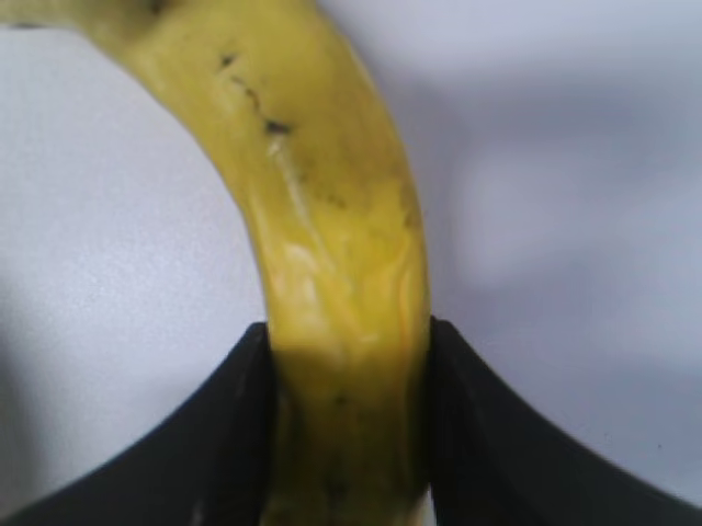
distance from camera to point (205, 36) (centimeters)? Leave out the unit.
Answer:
9.3
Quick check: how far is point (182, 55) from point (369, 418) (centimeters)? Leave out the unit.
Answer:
7.2
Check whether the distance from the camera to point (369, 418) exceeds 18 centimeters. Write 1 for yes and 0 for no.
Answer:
0
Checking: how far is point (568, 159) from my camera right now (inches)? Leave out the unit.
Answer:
5.5
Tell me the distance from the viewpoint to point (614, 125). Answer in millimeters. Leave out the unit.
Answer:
139
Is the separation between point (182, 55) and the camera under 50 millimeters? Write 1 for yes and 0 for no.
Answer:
0
